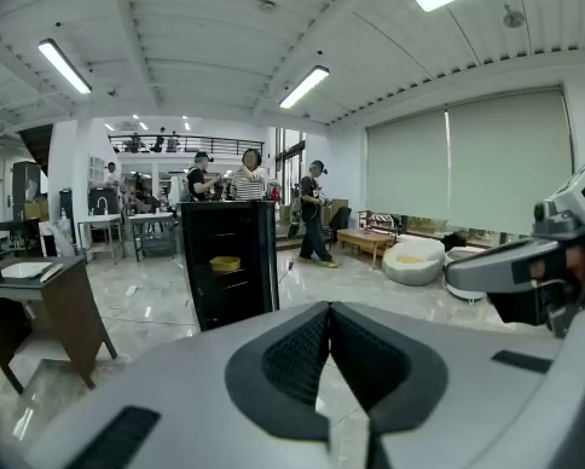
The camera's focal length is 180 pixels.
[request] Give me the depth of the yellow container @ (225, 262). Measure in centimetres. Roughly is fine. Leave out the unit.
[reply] 109
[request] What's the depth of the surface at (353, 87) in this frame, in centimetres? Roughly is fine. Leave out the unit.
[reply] 235
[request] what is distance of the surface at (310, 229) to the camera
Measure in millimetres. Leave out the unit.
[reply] 2787
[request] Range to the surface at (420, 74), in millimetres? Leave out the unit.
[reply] 1639
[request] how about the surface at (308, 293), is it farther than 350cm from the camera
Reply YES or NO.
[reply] NO
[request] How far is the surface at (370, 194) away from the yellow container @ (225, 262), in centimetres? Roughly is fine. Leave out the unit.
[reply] 330
